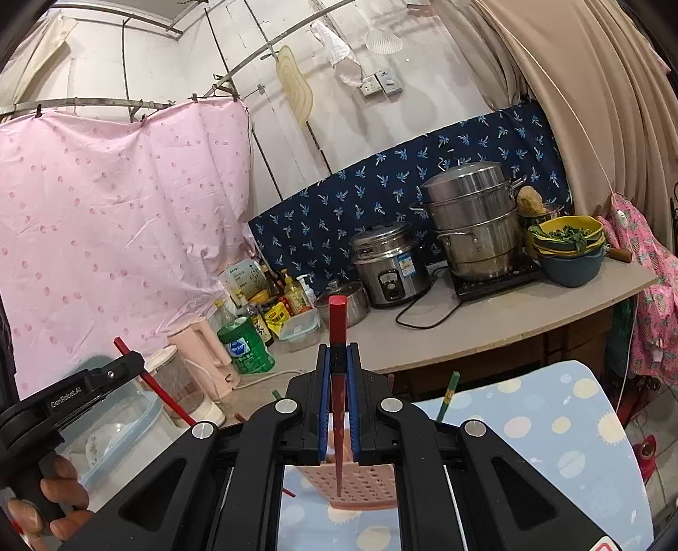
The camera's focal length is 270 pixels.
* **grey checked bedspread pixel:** not in frame
